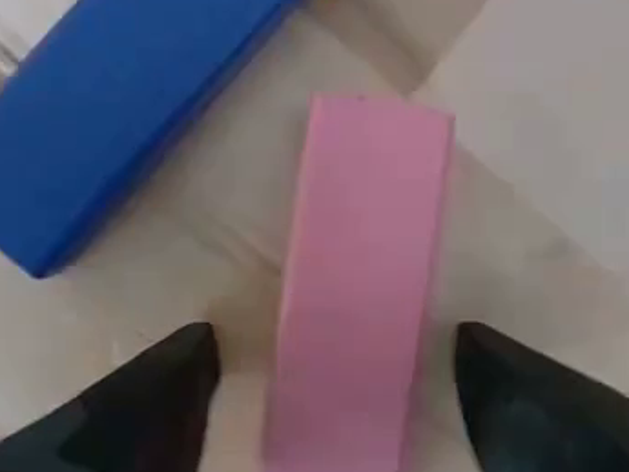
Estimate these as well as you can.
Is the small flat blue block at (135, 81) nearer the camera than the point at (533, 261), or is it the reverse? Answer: the small flat blue block at (135, 81)
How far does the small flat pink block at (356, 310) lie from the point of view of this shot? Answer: 0.088 m
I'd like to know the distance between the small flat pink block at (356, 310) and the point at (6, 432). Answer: 0.064 m
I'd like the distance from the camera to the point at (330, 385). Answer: 0.088 m
